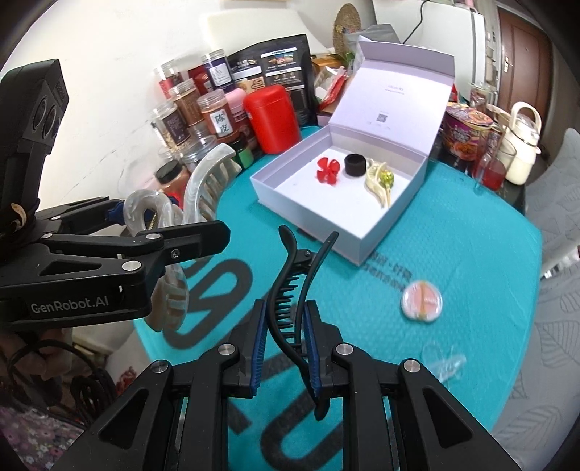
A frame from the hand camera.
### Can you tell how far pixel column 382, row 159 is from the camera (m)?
about 0.38 m

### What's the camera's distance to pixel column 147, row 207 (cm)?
about 13 cm

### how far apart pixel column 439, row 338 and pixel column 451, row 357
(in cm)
about 3 cm

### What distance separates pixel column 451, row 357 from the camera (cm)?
about 19 cm

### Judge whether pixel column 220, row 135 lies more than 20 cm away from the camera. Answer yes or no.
yes

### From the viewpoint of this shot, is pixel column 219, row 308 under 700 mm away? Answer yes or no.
yes

